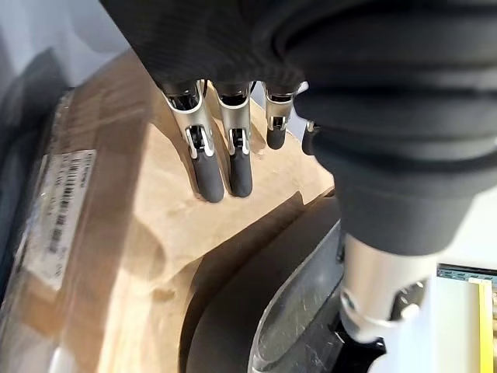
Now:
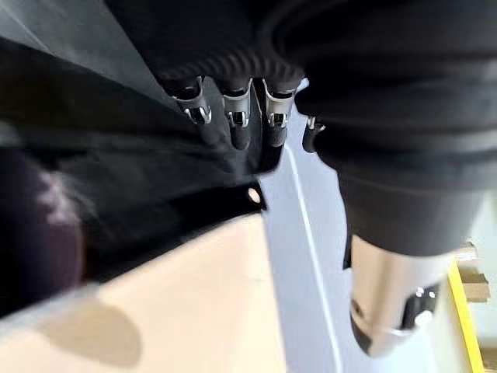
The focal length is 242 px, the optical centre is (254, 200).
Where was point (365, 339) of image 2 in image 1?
on the gripper
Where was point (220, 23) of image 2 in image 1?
on the gripper
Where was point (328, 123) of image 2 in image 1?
on the gripper
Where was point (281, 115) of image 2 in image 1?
on the gripper
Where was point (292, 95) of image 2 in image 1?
on the gripper
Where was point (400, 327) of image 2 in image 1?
on the gripper
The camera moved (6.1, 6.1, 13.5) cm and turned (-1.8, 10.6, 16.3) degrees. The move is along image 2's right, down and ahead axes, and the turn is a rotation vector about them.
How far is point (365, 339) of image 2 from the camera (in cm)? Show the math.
Match in image 1: it moves with the camera, so can't triangulate
Estimated depth: about 8.5 cm
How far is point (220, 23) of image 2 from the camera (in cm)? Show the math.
Match in image 1: it moves with the camera, so can't triangulate
Estimated depth: about 6.2 cm
